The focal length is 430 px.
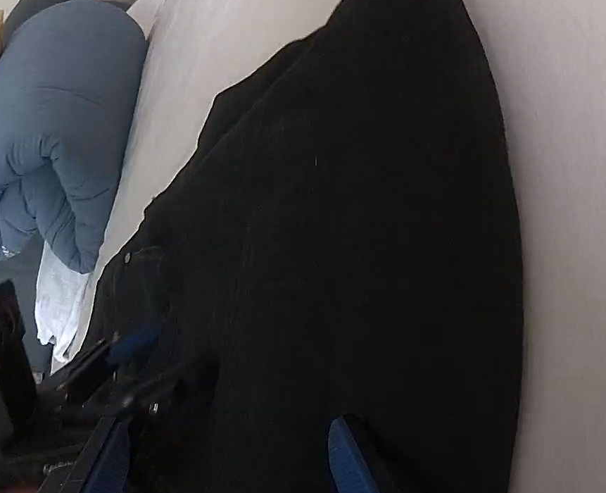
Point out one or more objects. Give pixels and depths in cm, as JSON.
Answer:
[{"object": "rolled blue quilted duvet", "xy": [49, 142], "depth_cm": 85.1}]

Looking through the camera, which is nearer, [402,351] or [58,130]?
[402,351]

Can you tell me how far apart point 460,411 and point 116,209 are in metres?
0.974

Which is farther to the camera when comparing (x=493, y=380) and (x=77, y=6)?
(x=77, y=6)

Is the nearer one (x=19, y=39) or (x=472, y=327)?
(x=472, y=327)

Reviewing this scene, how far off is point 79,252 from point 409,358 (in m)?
1.161

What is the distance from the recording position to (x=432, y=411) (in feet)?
0.354

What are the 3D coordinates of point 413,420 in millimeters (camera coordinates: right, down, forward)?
(32, 47, 111)

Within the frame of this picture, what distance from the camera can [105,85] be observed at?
100.9 cm

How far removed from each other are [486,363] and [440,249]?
0.034m

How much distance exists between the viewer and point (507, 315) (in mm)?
100

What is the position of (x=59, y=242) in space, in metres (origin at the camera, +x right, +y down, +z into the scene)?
(-0.679, -0.031, 1.088)

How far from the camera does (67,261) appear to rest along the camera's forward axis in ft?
3.644

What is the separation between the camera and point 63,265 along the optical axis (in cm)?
122.9

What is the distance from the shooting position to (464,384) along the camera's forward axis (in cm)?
10.4

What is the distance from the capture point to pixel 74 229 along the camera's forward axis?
1067 mm

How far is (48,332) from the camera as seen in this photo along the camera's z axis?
4.282 feet
